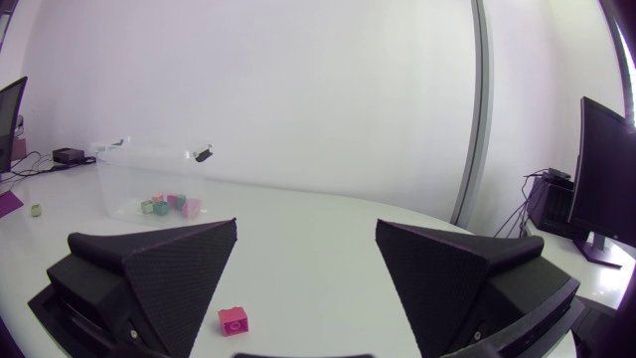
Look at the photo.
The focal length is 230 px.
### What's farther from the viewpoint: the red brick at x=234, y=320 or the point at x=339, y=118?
the point at x=339, y=118

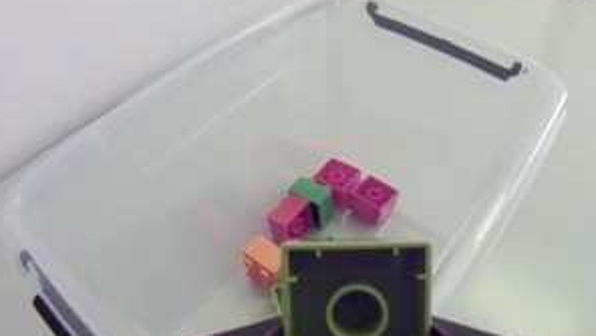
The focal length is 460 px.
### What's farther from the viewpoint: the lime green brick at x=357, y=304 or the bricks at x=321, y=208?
the bricks

